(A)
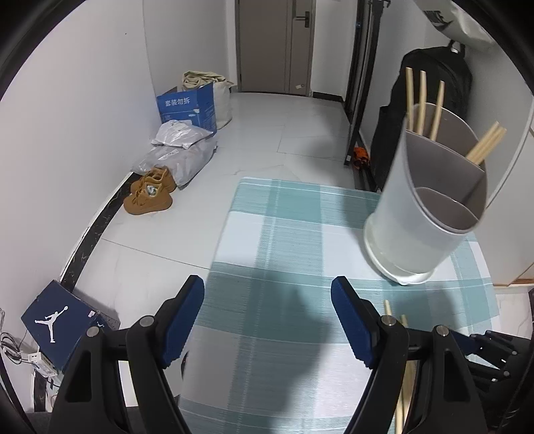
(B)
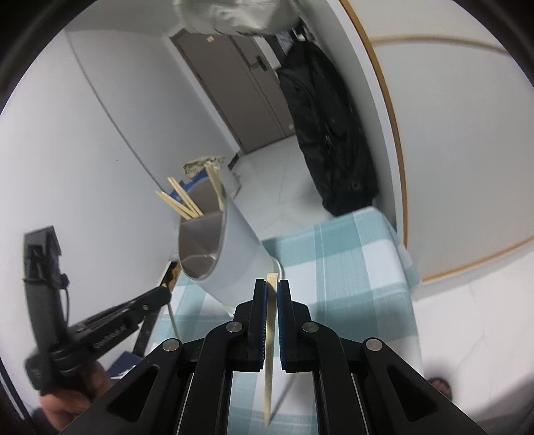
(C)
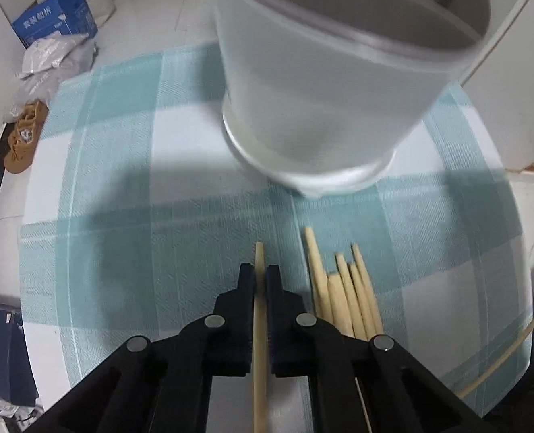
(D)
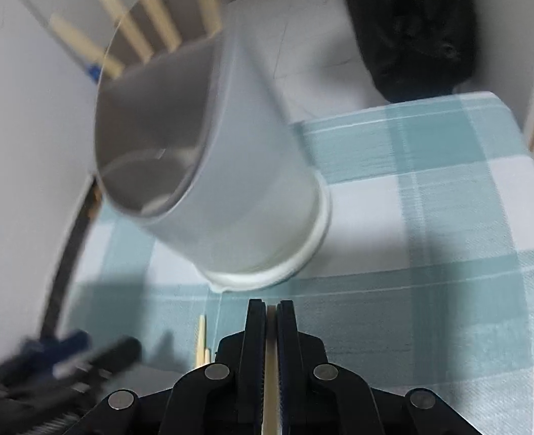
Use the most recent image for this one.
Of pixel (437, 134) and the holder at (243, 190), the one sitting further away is pixel (437, 134).
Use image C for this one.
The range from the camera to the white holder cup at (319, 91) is 3 inches.
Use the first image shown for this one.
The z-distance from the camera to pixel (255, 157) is 43 inches.
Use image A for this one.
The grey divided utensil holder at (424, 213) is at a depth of 5 inches.
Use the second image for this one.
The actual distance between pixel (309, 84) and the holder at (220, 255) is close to 13 inches.
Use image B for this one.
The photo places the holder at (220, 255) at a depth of 9 inches.
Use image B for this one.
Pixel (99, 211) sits 34 inches from the camera.
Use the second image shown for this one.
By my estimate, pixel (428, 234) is 13 inches from the camera.
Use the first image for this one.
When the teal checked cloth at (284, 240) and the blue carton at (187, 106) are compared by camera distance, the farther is the blue carton.
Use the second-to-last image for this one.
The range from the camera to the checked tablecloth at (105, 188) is 5 inches.
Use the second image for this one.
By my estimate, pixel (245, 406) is 7 inches from the camera.
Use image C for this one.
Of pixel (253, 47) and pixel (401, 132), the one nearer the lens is pixel (253, 47).
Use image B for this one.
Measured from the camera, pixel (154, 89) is 54 inches away.
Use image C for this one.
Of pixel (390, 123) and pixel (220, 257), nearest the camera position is pixel (390, 123).
